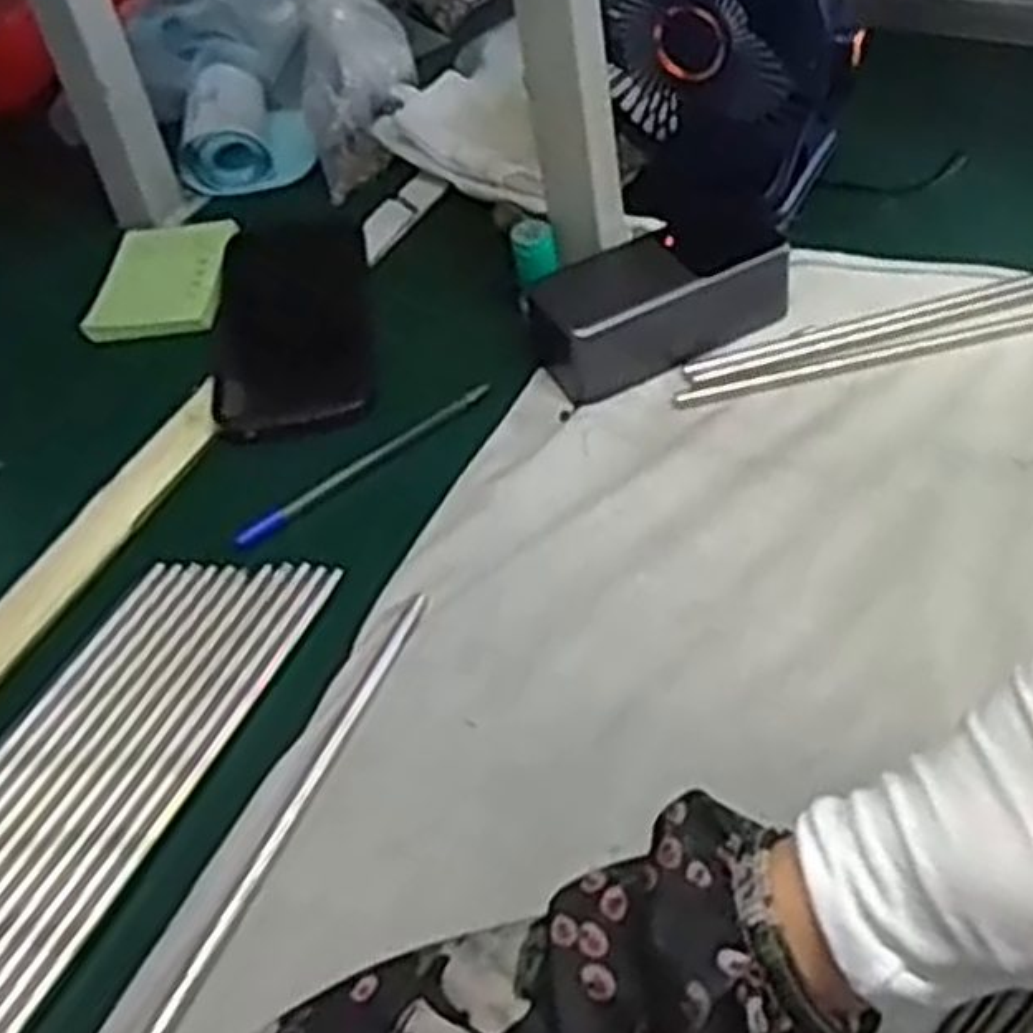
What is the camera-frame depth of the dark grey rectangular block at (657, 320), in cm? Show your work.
Opposite edges: (536, 357), (785, 246)
True size across the view ≈ 14.0 cm
Size in pixels = √((785 − 536)² + (357 − 246)²) = 273 px
Focal length ≈ 1270 px
Distance from the camera = focal length × true size / size in pixels = 1270 × 14.0 / 273 = 65.1 cm
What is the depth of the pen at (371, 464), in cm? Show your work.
Opposite edges: (233, 546), (488, 391)
True size across the view ≈ 14.3 cm
Size in pixels = √((488 − 233)² + (546 − 391)²) = 298 px
Distance from the camera = focal length × true size / size in pixels = 1270 × 14.3 / 298 = 60.9 cm
